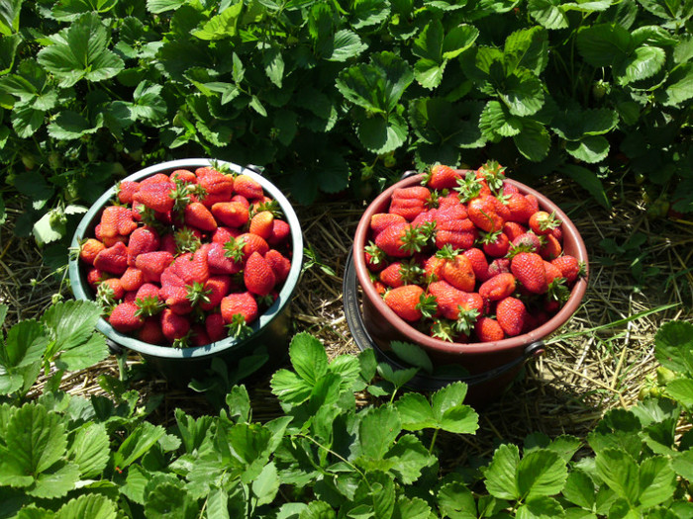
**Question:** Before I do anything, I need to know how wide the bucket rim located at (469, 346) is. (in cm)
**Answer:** 26.3

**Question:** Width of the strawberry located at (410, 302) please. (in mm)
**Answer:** 41

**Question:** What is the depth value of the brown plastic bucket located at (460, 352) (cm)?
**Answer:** 106.6

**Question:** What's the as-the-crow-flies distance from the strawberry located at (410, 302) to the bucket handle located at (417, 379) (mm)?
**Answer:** 129

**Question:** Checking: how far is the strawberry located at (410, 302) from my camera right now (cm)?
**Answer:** 107.6

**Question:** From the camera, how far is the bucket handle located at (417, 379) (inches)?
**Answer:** 45.7

